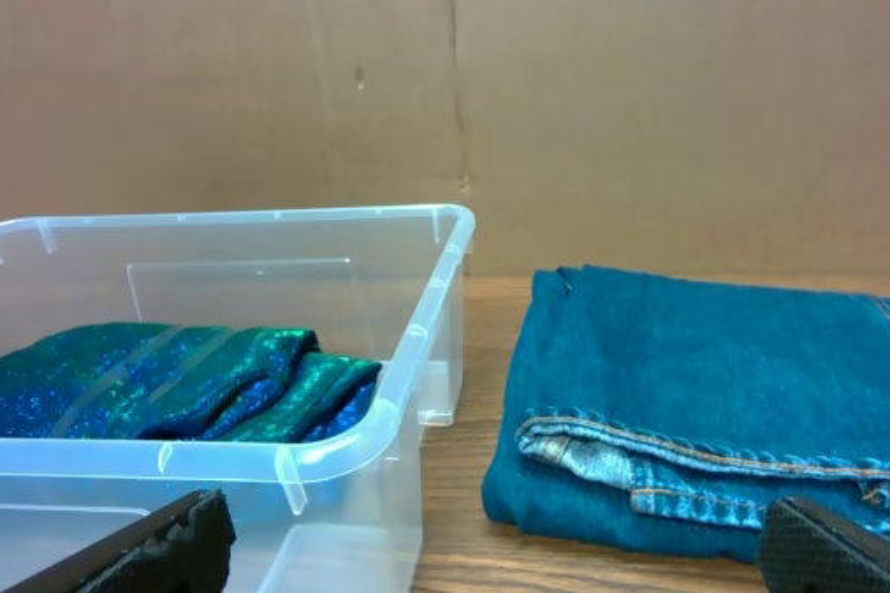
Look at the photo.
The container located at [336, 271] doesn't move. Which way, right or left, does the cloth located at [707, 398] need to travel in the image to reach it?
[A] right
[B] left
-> B
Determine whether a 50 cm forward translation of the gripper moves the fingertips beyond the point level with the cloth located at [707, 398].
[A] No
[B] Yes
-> B
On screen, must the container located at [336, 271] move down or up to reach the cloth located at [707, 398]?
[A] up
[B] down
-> B
